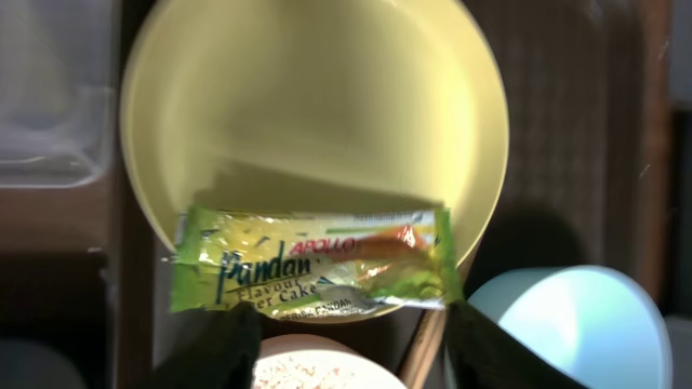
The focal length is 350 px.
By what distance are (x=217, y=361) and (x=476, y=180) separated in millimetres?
163

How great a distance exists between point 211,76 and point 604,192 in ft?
0.837

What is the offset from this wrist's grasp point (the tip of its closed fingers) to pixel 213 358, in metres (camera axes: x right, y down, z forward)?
(-0.025, -0.003, -0.029)

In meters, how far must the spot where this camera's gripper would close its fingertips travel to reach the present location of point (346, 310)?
0.061

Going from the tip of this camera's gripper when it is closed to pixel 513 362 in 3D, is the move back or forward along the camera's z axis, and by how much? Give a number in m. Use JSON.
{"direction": "back", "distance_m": 0.034}

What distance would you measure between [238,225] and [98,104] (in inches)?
3.06

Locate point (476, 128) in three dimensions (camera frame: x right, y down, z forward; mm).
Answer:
(71, -37, 195)

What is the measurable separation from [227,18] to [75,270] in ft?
0.444

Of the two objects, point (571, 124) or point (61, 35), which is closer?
point (61, 35)

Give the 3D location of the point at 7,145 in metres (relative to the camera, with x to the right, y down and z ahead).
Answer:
(-0.140, -0.020, 0.143)

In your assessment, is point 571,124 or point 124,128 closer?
point 124,128

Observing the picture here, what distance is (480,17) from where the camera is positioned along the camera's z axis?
0.210m

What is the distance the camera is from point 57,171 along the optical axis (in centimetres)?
15.3

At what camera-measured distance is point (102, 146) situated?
0.500 ft

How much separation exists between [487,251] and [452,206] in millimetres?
43

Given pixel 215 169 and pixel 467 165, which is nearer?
pixel 215 169

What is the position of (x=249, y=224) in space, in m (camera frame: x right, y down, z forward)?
(-0.046, 0.013, 0.161)

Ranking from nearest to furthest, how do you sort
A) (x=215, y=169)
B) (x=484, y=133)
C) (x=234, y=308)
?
(x=234, y=308), (x=215, y=169), (x=484, y=133)

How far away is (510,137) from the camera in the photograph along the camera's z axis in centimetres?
21.6

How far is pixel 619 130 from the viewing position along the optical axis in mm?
235

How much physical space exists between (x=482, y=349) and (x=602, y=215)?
22.2cm

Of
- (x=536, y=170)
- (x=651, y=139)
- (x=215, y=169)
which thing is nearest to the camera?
(x=215, y=169)

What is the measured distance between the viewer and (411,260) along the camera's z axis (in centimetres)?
17.4

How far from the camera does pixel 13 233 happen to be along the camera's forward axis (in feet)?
0.497

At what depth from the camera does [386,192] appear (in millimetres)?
195

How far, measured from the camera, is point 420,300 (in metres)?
0.163

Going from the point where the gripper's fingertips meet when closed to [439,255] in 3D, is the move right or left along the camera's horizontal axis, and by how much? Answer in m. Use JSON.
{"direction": "right", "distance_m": 0.047}
